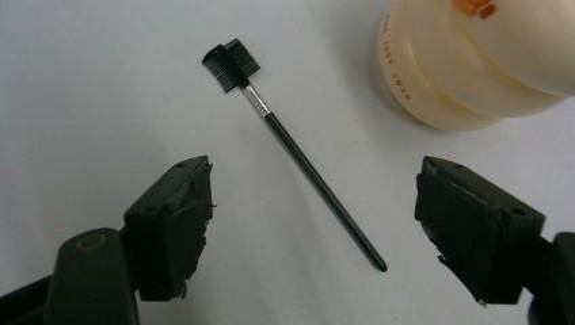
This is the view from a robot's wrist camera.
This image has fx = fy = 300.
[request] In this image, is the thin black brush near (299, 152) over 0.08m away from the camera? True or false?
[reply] true
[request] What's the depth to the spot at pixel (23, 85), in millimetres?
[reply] 150mm
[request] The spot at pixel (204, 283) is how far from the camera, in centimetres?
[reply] 15.5cm
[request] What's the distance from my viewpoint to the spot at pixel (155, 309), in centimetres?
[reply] 14.9cm
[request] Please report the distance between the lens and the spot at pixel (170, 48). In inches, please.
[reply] 6.6in
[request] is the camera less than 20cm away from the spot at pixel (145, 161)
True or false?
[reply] true
